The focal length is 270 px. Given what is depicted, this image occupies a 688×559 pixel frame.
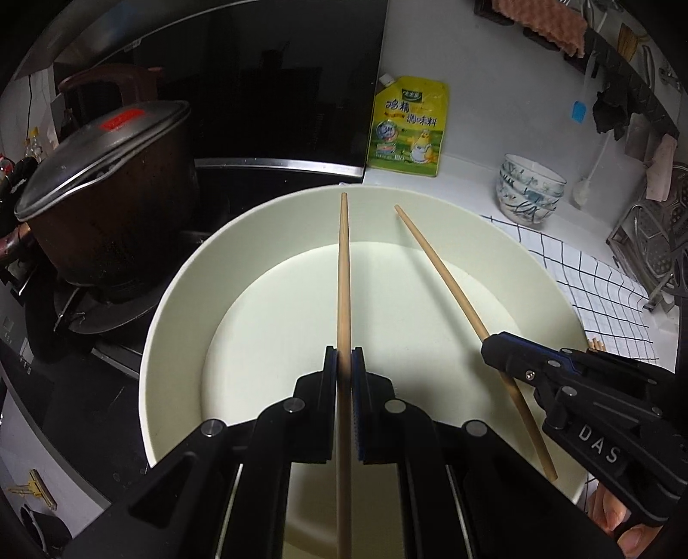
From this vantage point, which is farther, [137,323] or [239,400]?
[137,323]

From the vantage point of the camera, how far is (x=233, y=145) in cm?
37.7

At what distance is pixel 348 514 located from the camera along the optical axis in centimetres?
8.3

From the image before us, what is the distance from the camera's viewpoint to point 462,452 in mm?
60

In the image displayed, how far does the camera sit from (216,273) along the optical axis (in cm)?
16.8

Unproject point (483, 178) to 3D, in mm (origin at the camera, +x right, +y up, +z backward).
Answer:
(266, 210, -419)

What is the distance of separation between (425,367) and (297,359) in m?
0.090

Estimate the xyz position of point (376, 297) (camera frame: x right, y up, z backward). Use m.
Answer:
(0.026, -0.007, -0.211)

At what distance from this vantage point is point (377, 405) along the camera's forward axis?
8.0cm

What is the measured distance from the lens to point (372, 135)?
15.11 inches

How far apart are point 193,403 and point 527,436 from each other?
0.231 metres

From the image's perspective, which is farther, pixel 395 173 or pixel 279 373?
pixel 395 173

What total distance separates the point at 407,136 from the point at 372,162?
77mm

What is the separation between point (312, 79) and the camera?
0.934 feet

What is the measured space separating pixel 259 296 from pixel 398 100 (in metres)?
0.375

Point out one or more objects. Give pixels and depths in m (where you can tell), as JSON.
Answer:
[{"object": "cream basin", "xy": [172, 327], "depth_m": 0.128}, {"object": "lidded pot", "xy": [99, 181]}]

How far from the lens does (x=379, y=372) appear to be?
0.171 m
